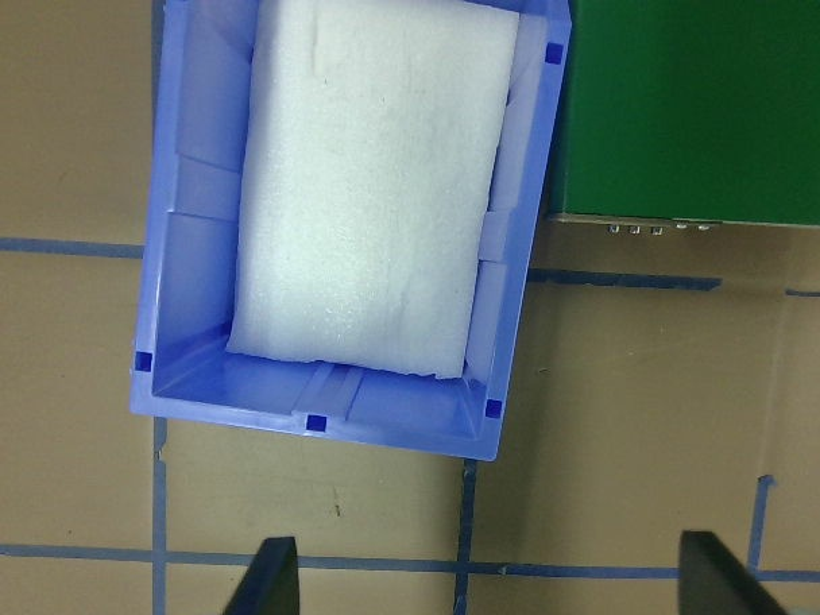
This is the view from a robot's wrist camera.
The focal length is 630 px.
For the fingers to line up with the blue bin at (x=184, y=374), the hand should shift 16.3 cm to the left.
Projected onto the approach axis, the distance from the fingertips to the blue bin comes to 21.1 cm.
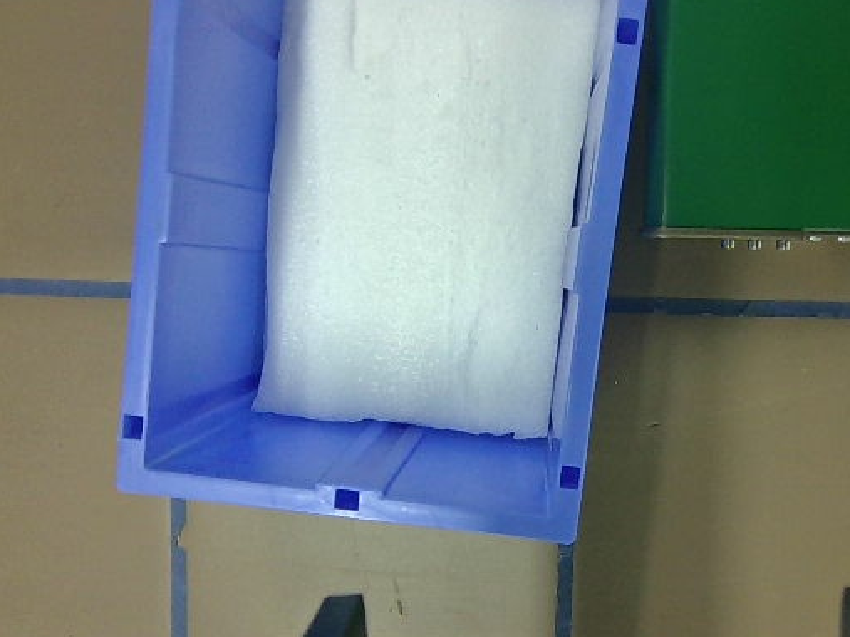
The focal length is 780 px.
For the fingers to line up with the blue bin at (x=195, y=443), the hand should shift 18.0 cm to the left.
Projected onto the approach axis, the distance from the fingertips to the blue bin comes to 21.4 cm.
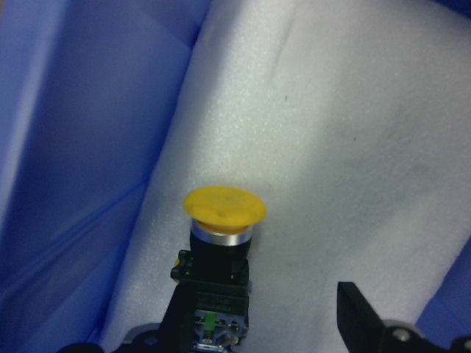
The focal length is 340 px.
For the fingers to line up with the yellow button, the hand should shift 1.8 cm to the left.
